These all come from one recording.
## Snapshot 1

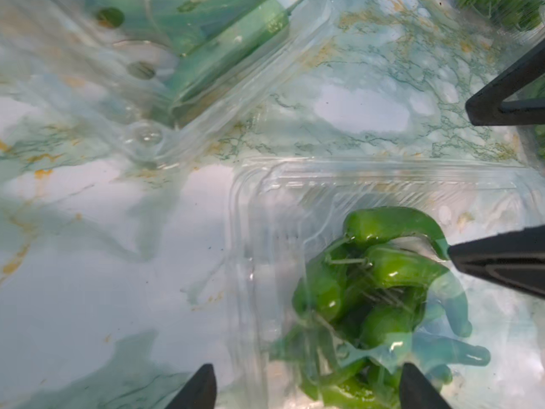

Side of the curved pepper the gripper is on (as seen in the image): left
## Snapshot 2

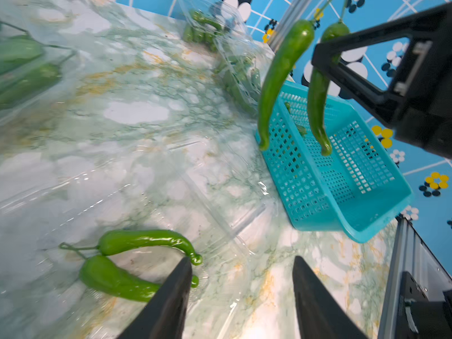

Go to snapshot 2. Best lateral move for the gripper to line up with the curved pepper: left.
